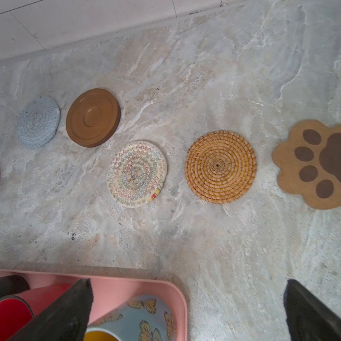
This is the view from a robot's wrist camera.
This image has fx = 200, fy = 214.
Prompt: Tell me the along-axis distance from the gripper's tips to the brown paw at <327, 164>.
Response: 182 mm

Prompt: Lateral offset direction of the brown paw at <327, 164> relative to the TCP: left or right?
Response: Right

